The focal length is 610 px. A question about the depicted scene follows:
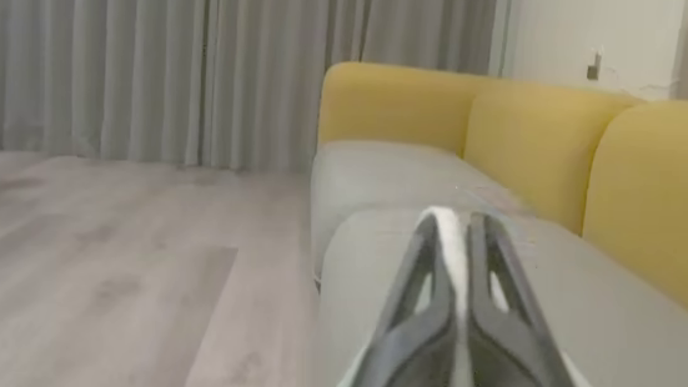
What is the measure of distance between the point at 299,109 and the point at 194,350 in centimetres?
226.6

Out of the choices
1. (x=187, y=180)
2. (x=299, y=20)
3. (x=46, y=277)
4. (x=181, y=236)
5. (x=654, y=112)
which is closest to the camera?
(x=654, y=112)

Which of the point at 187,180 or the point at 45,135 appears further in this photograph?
the point at 45,135

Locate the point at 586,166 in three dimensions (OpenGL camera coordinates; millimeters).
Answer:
(607, 68, -1459)

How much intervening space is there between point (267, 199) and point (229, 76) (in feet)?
3.036

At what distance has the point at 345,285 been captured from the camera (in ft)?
3.414

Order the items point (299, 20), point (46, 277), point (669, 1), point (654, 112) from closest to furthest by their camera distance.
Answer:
point (654, 112) < point (669, 1) < point (46, 277) < point (299, 20)

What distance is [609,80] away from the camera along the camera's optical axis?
196.8 cm

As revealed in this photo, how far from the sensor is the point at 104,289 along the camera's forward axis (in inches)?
69.54

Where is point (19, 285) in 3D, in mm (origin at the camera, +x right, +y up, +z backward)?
(-838, -240, -1756)

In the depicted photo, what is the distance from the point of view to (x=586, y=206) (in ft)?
4.760

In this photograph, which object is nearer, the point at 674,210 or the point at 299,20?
the point at 674,210

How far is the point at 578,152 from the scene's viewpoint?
4.863ft

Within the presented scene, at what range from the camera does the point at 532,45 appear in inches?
108.91

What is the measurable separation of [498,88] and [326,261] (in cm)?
134.3

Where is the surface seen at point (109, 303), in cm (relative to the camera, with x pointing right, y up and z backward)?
(-58.3, -28.0, -166.9)

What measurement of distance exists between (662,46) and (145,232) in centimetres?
182.3

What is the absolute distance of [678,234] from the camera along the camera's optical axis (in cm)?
103.1

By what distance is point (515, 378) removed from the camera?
0.232 ft

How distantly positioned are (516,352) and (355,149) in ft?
7.044

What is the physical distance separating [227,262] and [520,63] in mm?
1755

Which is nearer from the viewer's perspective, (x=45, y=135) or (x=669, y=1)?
(x=669, y=1)

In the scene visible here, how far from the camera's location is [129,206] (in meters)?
2.615
